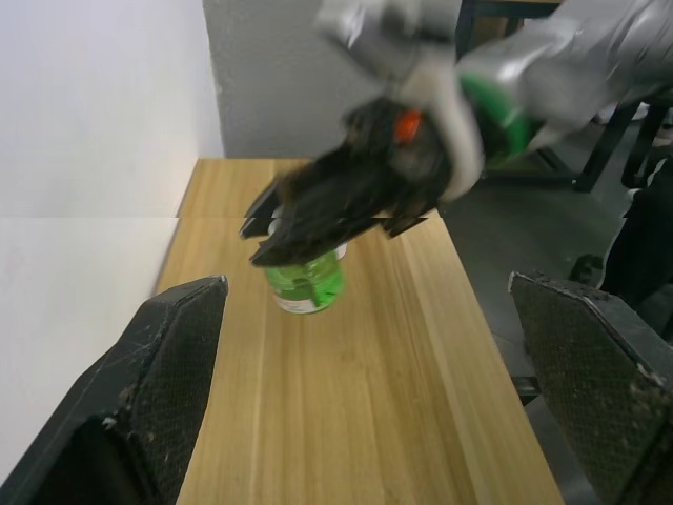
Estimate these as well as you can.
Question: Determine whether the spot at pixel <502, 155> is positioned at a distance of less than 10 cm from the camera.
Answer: No.

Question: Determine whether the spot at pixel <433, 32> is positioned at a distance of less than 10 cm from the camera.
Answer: No.

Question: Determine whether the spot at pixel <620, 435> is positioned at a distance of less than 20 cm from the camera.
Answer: Yes.

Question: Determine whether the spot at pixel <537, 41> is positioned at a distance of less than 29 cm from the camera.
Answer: Yes.

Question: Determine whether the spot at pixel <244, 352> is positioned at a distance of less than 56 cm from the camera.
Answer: Yes.

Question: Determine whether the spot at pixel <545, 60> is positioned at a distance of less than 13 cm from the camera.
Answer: No.

